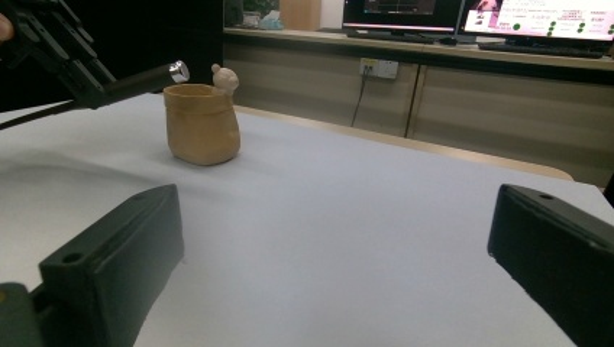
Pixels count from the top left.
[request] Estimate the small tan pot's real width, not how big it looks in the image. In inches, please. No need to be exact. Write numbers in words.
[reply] Three inches
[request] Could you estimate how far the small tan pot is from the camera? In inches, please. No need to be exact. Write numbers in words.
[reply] Thirteen inches
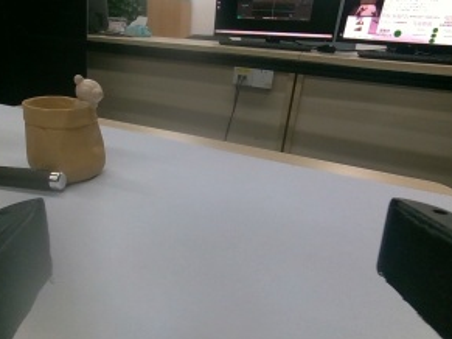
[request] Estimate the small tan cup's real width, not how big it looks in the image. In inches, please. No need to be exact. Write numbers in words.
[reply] Three inches
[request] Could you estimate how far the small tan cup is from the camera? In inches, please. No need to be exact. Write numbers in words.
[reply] Thirteen inches
